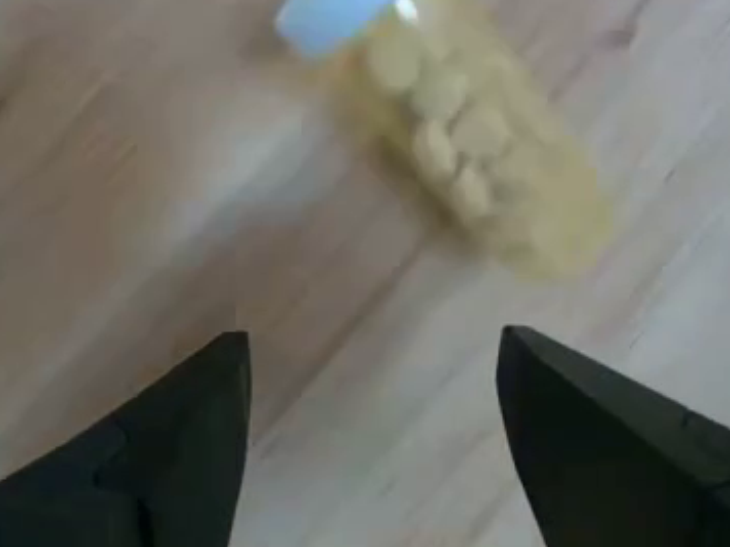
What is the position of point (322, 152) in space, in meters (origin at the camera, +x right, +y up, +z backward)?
(-0.007, 0.021, -0.114)

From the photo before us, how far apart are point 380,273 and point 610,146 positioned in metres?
0.057

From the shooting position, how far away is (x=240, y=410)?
103mm

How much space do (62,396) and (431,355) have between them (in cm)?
6.7

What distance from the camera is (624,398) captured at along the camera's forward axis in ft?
0.270

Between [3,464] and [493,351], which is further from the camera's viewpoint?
[493,351]

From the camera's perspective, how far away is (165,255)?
0.345 feet

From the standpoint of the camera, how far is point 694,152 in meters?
0.152

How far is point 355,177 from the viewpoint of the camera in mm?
117

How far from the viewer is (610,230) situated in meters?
0.145

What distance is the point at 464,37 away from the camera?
4.60 inches

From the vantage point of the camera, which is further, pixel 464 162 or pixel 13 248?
pixel 464 162

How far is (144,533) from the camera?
0.062 meters

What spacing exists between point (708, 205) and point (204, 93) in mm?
117

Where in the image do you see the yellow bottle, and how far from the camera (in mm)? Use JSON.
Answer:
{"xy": [454, 99], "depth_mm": 115}

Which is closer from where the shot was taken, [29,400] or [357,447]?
[29,400]

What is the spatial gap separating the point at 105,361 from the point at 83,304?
1.0 centimetres

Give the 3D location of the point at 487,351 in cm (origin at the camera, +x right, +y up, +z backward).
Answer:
(2.4, -1.5, -13.7)
